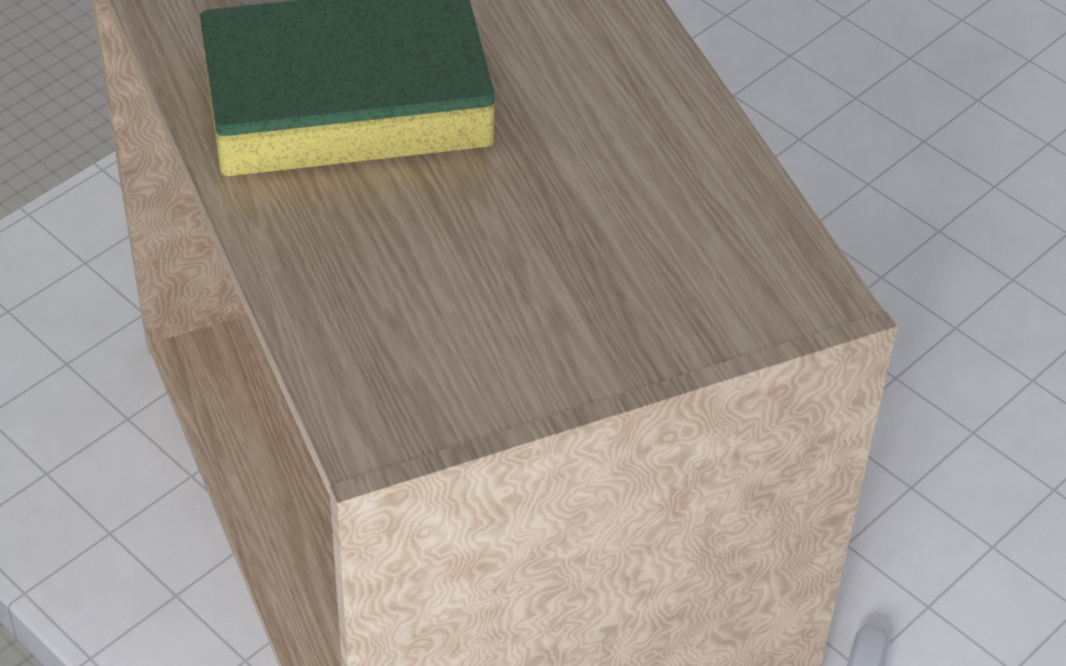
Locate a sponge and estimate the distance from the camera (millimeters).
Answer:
[344,82], 897 millimeters

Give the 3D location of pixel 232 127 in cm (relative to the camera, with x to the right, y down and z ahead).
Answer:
(-11.9, -8.2, 87.9)

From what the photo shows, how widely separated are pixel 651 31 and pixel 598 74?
0.123 feet

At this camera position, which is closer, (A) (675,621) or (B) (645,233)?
(B) (645,233)

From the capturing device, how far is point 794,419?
873 mm

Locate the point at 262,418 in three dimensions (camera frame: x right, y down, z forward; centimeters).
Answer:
(-14.1, 4.5, 115.9)

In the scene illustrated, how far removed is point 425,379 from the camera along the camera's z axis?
0.83m

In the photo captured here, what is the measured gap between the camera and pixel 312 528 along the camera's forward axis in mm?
1112

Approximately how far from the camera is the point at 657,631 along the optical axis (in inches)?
37.39

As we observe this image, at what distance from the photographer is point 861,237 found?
1269 mm

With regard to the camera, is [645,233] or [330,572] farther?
[330,572]

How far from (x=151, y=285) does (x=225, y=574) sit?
0.16 metres

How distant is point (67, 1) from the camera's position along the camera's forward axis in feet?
8.28

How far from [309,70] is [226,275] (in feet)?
0.97

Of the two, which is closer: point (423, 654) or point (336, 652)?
point (423, 654)

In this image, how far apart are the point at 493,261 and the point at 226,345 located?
35.3 cm

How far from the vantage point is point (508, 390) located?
2.721 feet

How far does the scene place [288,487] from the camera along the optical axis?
1.13 meters
